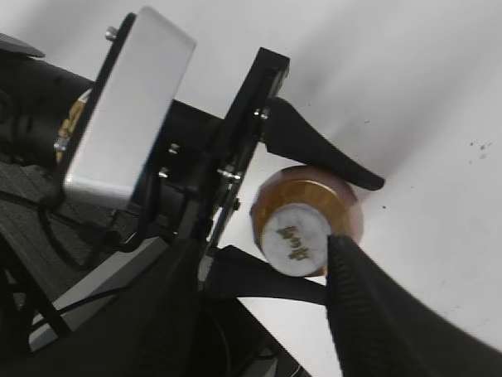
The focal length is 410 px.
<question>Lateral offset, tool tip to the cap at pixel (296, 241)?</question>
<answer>Right 0.6 inches</answer>
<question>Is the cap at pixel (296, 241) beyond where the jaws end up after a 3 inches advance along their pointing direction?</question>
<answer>Nope</answer>
